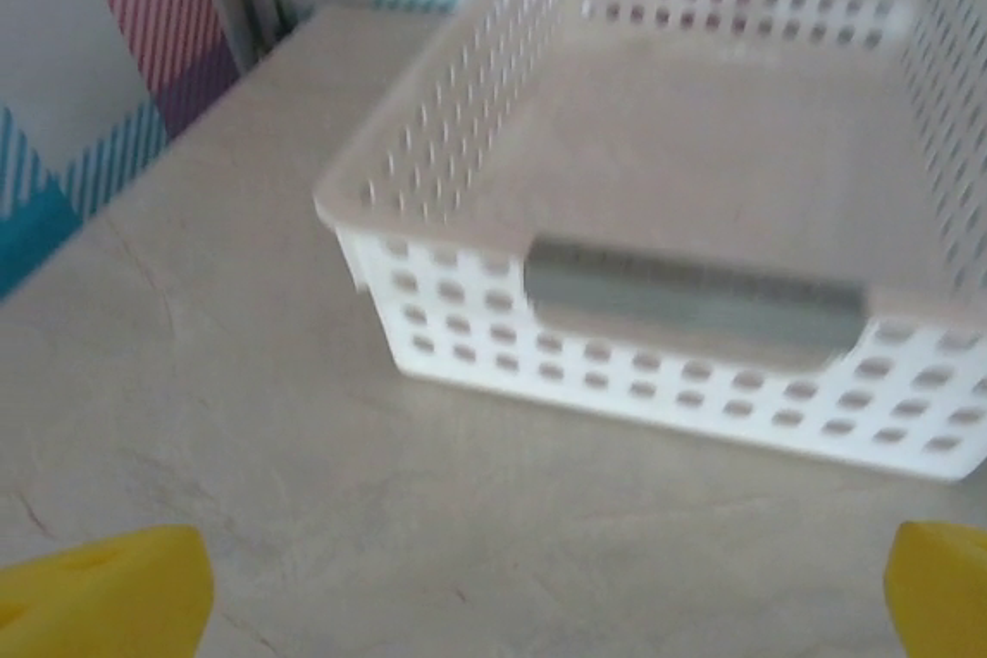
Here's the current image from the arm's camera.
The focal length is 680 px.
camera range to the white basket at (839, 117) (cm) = 34.8
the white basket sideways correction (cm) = right: 15.4
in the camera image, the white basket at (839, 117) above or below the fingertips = above
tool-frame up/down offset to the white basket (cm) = up: 0.7
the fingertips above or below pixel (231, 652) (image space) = above
